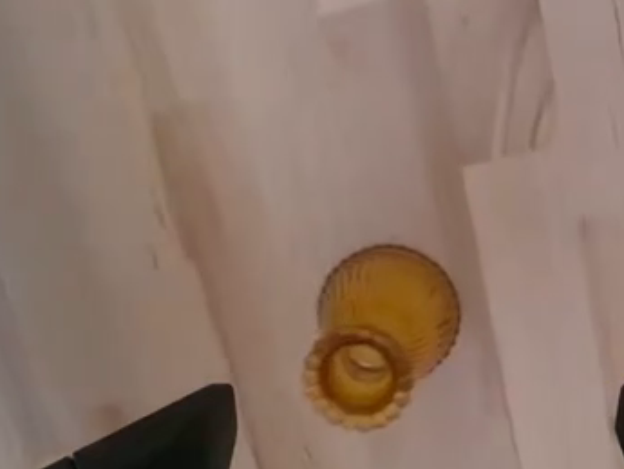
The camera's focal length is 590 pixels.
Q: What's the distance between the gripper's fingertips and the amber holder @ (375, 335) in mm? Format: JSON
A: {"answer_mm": 94}
